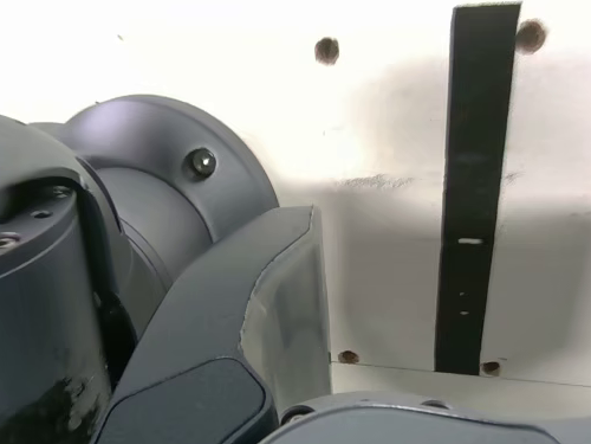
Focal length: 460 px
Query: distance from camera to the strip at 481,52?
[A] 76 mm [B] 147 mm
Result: [B]
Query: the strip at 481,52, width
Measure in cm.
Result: 1.9 cm
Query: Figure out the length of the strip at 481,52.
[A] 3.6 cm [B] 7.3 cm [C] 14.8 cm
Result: [C]
